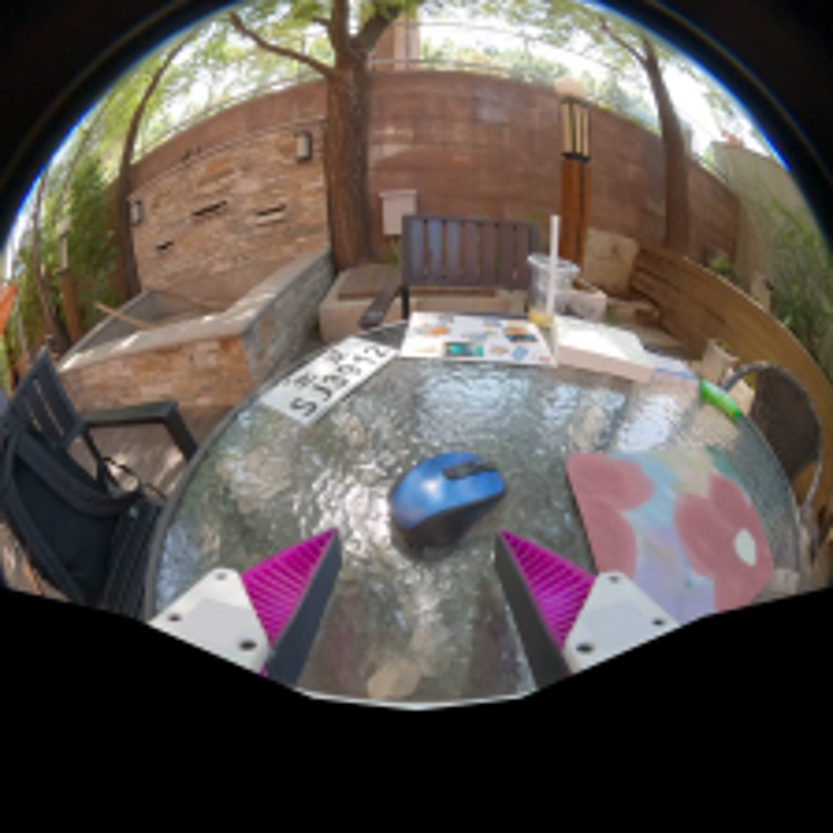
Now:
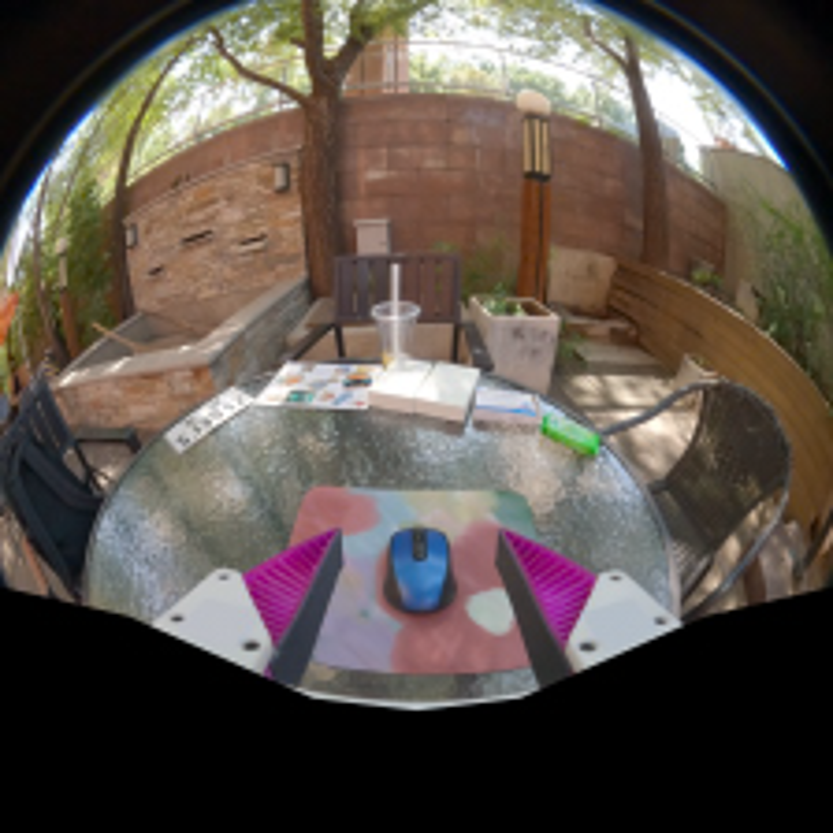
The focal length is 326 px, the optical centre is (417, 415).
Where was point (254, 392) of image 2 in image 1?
[392, 343]
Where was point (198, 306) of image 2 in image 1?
[210, 281]
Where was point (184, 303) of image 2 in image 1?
[194, 278]
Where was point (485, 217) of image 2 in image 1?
[513, 194]
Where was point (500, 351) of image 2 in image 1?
hidden
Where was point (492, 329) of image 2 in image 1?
hidden
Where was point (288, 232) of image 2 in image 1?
[310, 202]
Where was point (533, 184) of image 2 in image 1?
[574, 164]
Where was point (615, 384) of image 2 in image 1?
hidden
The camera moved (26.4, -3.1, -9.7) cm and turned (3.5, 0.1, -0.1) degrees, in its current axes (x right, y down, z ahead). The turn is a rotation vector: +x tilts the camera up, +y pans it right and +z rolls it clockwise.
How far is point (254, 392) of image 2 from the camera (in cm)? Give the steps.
Same point in image 1: (392, 343)
Lens distortion: too large to triangulate
Depth: about 55.3 cm
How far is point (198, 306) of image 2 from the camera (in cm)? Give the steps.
Same point in image 1: (210, 281)
Lens distortion: too large to triangulate
Depth: about 296.2 cm
